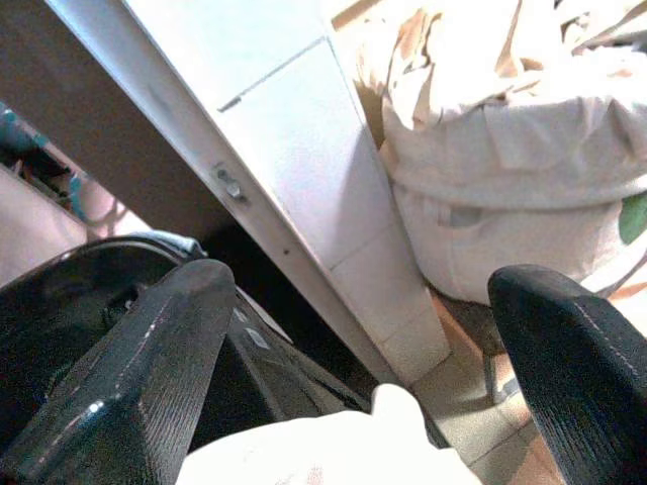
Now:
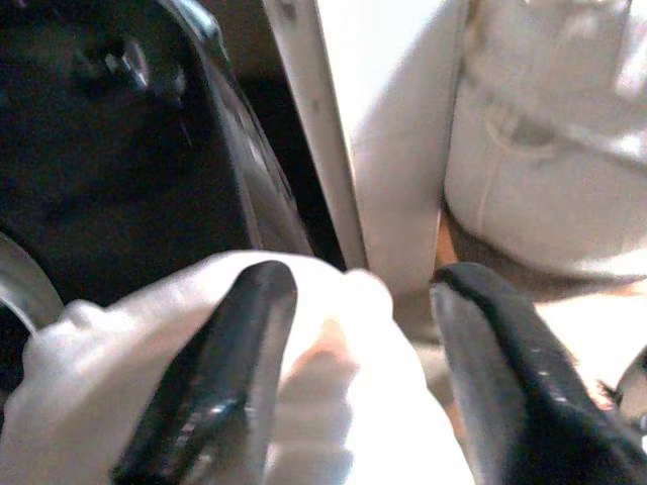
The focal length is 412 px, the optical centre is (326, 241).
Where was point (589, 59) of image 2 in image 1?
[476, 152]
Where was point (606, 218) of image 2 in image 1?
[556, 253]
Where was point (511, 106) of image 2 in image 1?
[438, 199]
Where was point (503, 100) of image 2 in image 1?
[431, 196]
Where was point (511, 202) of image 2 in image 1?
[476, 267]
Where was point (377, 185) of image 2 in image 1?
[363, 289]
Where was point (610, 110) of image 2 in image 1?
[510, 180]
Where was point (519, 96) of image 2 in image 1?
[440, 191]
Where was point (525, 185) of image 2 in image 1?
[479, 251]
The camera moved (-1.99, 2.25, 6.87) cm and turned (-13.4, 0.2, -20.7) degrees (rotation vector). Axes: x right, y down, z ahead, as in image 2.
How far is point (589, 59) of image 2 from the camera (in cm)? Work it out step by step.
Match in image 1: (476, 152)
Lens distortion: small
Without the rotation = (476, 152) rotated by (13.4, -0.2, 20.7) degrees = (525, 111)
Shift in x = 525 − 589 = -64 px
Pixels from centre = 525 − 326 = 199 px
Depth = (focal length × move right − pixels from centre × move ahead) ÷ shift = (412 × (-1.99) − 199 × 6.87) ÷ (-64) = (-819.88 − 1367.13) ÷ (-64) = -2187.01 ÷ (-64) = 34.2 cm
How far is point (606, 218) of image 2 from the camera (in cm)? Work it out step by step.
Match in image 1: (556, 253)
Lens distortion: small
Without the rotation = (556, 253) rotated by (13.4, -0.2, 20.7) degrees = (552, 239)
Shift in x = 552 − 606 = -54 px
Pixels from centre = 552 − 326 = 226 px
Depth = (focal length × move right − pixels from centre × move ahead) ÷ shift = (412 × (-1.99) − 226 × 6.87) ÷ (-54) = (-819.88 − 1552.62) ÷ (-54) = -2372.5 ÷ (-54) = 43.9 cm
